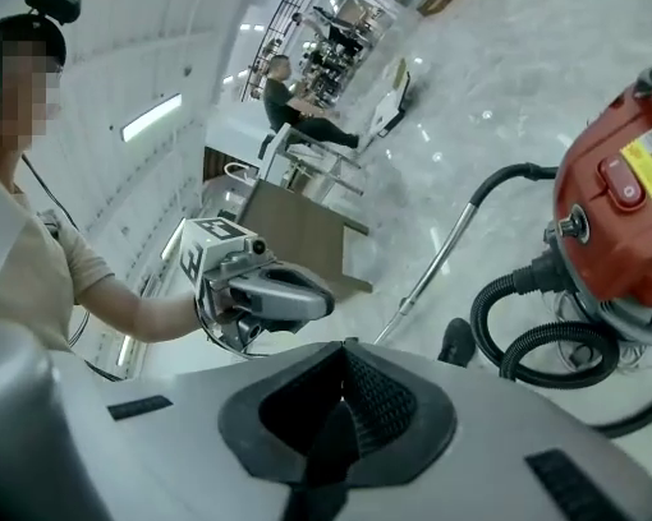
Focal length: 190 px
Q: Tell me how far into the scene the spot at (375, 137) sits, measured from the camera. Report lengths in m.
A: about 1.634 m
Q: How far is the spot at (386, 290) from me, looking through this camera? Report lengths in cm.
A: about 92.6 cm
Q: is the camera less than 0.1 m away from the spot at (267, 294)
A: no
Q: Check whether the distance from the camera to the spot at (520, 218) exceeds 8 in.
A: yes
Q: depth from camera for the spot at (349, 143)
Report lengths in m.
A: about 2.020 m
